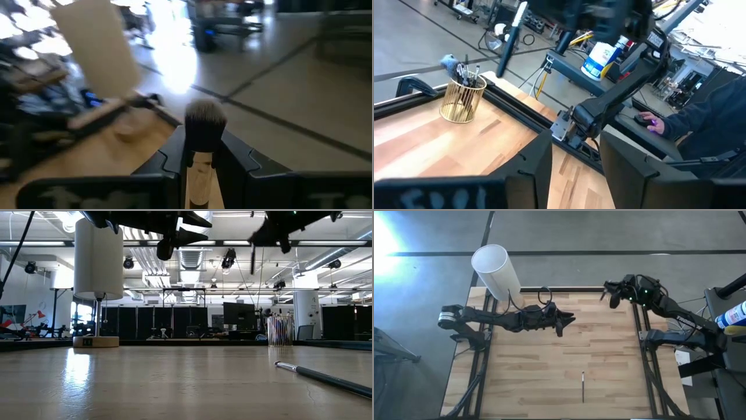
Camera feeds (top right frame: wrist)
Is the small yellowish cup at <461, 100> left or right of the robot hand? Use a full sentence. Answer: Aligning the TCP with the small yellowish cup at <461, 100> requires a shift to the left.
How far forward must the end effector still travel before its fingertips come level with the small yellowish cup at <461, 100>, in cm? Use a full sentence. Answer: Along the tool axis, the small yellowish cup at <461, 100> sits beyond the tool tip by 30.5 centimetres.
